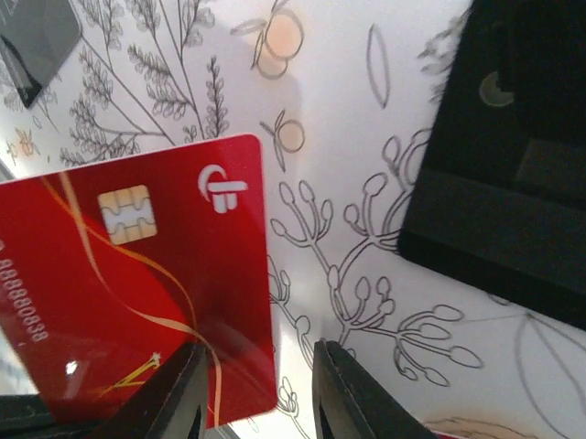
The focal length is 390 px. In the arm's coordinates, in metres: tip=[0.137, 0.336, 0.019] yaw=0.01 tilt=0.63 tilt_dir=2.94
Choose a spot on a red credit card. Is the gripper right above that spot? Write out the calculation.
Red credit card: at (111, 249)
Spot straight below the gripper: (291, 339)
Gap right in the picture ≈ -0.016 m
Gap up in the picture ≈ 0.035 m
Picture right, in the arm's axes = (cos(yaw), sin(yaw)) = (cos(0.01), sin(0.01)) = (1.000, 0.010)
Picture up, in the arm's axes = (-sin(yaw), cos(yaw)) = (-0.010, 1.000)
Move = gap right × picture right + gap up × picture up = -0.016 × (1.000, 0.010) + 0.035 × (-0.010, 1.000) = (-0.016, 0.035) m
Target = tip + move = (0.137, 0.336) + (-0.016, 0.035) = (0.121, 0.371) m
Distance to move = √((-0.016)² + 0.035²) = 0.038 m
Lined up (within 0.02 m)? 0.038 ≥ 0.02, so no
